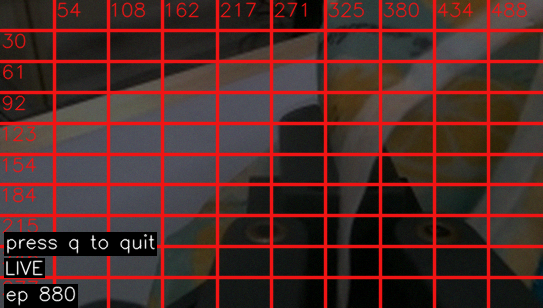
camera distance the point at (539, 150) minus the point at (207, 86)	-0.42 m
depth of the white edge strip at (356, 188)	0.08 m
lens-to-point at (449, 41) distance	0.09 m
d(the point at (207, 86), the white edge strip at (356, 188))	0.46 m
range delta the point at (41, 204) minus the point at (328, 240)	0.30 m
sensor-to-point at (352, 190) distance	0.08 m
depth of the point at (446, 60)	0.09 m
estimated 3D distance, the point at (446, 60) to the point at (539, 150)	0.04 m
